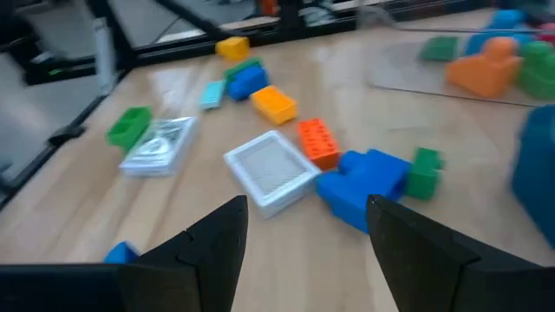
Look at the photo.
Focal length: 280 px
Q1. lateral delta fingertips to the white card box at (270, 169)
In cm, please. Reply in plain English.
A1. Just about 2 centimetres to the left.

Q2. Is the blue brick at (364, 183) positioned to the left or right of the gripper in this frame? Reply in plain English.
A2. I'd say right.

Q3. Give me the fingertip distance to the orange-red brick at (318, 143). In cm, please. Reply in plain English.
A3. approx 19 centimetres

Q4. Tell me how much farther the gripper must advance to line up with the blue brick at (364, 183). In cm, please. Reply in plain English.
A4. 11 centimetres forward.

